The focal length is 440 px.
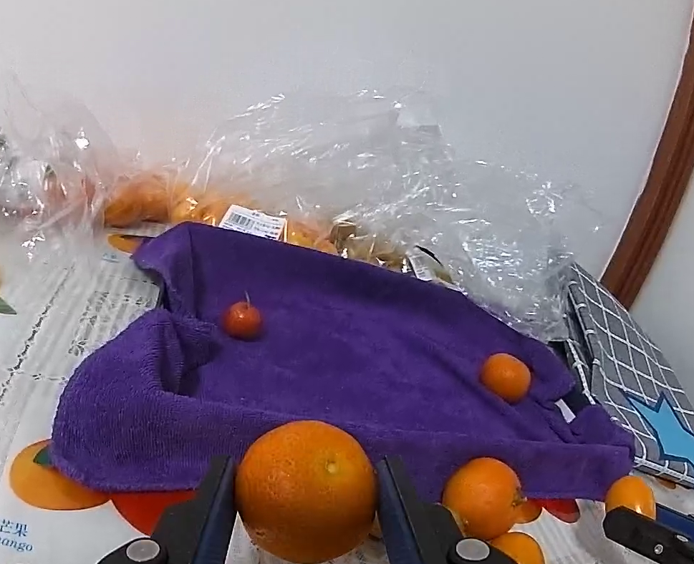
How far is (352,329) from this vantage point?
0.338 meters

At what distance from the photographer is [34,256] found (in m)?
0.260

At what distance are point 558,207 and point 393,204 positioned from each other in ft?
0.576

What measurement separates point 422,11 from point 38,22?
44.5cm

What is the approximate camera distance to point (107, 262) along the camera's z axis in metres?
0.303

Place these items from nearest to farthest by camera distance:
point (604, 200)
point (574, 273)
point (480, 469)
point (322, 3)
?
point (480, 469), point (322, 3), point (574, 273), point (604, 200)

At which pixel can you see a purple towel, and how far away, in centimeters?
(349,359), 29.5 centimeters

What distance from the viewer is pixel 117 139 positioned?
432mm

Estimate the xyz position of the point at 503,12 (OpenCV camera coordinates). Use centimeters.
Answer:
(21.2, -36.8, 48.4)

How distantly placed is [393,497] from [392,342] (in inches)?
9.80

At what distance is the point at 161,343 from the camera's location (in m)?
0.187

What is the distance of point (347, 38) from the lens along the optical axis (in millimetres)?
460

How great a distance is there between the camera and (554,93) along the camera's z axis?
554 millimetres

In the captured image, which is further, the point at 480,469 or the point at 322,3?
the point at 322,3

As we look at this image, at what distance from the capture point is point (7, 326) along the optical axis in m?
0.198

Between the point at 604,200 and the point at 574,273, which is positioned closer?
the point at 574,273

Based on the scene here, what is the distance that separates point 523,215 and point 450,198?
0.089 meters

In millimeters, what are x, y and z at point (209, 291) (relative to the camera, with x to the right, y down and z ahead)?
(-97, 5, 303)
